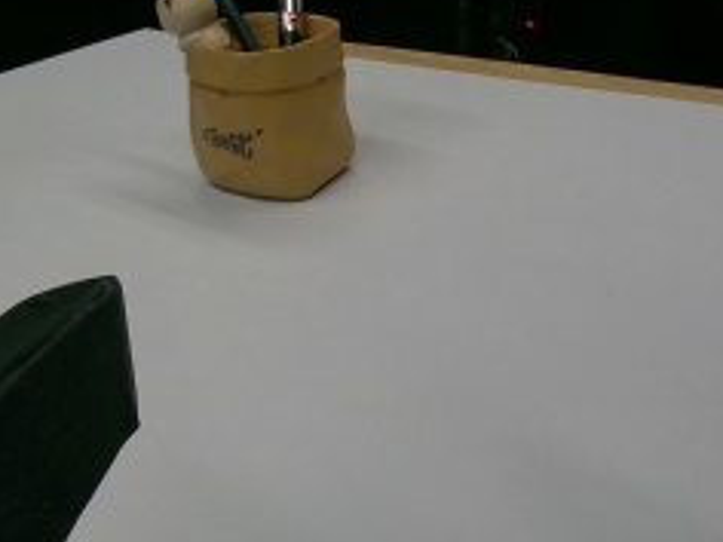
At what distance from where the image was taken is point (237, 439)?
206mm

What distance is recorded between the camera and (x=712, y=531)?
0.532 ft

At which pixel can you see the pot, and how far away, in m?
(264, 120), 0.317 m

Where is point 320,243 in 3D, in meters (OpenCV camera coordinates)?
(-0.018, -0.012, 0.302)

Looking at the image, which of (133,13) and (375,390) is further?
(133,13)

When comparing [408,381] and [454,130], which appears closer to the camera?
[408,381]

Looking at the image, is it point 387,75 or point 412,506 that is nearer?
point 412,506

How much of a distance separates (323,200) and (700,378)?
0.195m

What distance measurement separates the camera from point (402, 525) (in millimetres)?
174

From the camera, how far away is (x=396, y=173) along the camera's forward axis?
357 mm

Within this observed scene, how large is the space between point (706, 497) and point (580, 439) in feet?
0.117

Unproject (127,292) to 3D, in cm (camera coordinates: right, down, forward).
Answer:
(-9.7, 0.9, 28.3)

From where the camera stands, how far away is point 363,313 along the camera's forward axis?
0.833ft

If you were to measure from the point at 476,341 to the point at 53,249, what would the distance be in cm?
20.7

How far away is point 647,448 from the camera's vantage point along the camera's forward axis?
0.185 m

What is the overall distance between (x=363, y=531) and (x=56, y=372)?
120 millimetres

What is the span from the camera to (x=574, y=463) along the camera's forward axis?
0.184 m

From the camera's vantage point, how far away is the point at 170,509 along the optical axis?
0.186 metres
